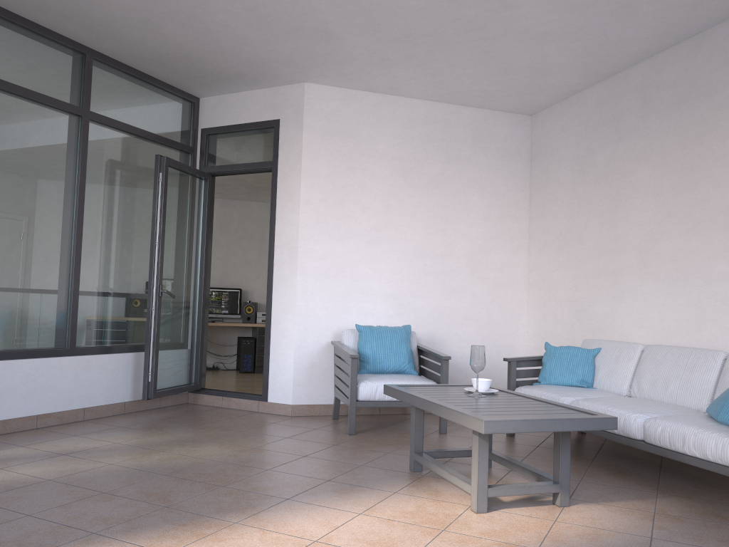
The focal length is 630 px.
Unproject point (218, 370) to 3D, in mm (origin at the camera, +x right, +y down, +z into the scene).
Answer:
(-2262, 1503, 9762)

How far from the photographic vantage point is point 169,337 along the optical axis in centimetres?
542

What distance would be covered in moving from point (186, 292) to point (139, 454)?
204 cm

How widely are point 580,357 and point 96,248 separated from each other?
3867mm

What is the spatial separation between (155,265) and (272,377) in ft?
4.50

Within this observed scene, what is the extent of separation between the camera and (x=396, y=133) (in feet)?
19.0

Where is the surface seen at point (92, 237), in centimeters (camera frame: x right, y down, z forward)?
(-215, -29, 501)

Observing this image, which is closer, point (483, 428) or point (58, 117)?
point (483, 428)

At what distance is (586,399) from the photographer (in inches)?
163

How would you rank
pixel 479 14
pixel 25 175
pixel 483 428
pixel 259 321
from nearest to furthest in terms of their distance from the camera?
pixel 483 428 < pixel 479 14 < pixel 25 175 < pixel 259 321

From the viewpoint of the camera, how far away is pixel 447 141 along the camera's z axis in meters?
5.95

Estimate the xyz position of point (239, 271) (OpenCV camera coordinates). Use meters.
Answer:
(-2.00, -0.03, 10.09)

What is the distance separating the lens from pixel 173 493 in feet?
10.2

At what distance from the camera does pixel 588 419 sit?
2912 mm

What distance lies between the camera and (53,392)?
182 inches

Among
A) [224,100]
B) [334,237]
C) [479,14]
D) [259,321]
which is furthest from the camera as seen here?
[259,321]

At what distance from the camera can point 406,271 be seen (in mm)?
5760

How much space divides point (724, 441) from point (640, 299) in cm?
182

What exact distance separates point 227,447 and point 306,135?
2.75 metres

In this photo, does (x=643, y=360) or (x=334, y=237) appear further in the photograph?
(x=334, y=237)

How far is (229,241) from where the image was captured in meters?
10.0

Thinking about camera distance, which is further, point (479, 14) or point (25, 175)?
point (25, 175)

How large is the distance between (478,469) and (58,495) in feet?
6.57
